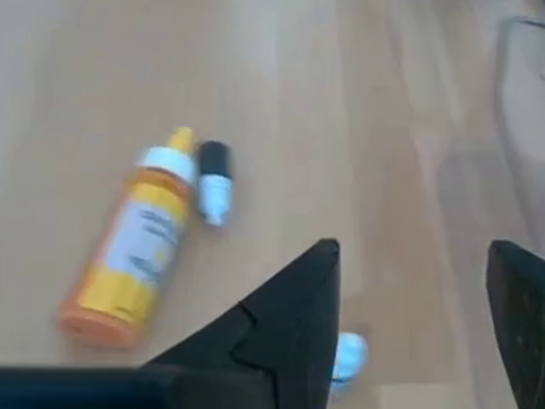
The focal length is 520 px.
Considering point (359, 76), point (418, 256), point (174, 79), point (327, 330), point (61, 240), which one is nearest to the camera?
point (327, 330)

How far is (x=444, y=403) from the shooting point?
10.20 inches

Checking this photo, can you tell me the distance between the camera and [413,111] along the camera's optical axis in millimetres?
376

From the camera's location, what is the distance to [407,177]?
339mm

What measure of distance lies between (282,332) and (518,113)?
0.396m

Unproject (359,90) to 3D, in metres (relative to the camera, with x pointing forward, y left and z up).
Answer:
(0.376, -0.063, 0.082)

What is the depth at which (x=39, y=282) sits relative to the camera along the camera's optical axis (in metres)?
0.260

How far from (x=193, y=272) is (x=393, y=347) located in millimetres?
109

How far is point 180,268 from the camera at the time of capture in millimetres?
276

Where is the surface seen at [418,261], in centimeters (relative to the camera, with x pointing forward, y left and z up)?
(30.4, -8.7, -3.4)

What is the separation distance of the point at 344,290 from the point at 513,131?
0.687 ft

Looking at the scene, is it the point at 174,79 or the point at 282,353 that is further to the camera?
the point at 174,79

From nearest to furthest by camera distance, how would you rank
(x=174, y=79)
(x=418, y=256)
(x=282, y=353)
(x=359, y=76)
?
(x=282, y=353) < (x=418, y=256) < (x=174, y=79) < (x=359, y=76)

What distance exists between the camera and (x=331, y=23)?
0.414 metres

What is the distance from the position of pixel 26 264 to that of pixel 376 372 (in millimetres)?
173

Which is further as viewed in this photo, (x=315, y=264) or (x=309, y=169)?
(x=309, y=169)

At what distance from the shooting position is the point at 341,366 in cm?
24.4

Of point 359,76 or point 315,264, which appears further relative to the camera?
point 359,76

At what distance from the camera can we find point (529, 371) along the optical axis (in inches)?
3.22

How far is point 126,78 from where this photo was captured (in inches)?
13.36

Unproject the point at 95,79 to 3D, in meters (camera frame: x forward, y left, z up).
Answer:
(0.333, 0.103, 0.075)

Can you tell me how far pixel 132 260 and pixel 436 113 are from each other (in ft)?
0.812

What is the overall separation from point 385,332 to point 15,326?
6.75 inches
